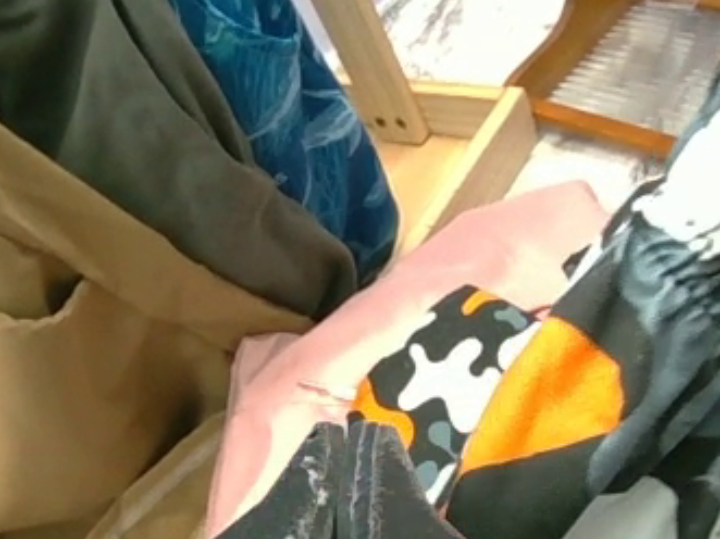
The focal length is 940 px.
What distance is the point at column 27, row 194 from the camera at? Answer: Approx. 377 mm
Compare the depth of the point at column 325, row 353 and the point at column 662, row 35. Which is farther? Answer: The point at column 662, row 35
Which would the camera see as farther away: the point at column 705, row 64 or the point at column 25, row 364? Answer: The point at column 705, row 64
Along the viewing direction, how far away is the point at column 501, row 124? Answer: Approx. 719 mm
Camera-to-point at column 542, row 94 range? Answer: Approx. 773 mm
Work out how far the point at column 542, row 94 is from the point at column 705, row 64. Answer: Approx. 130 mm
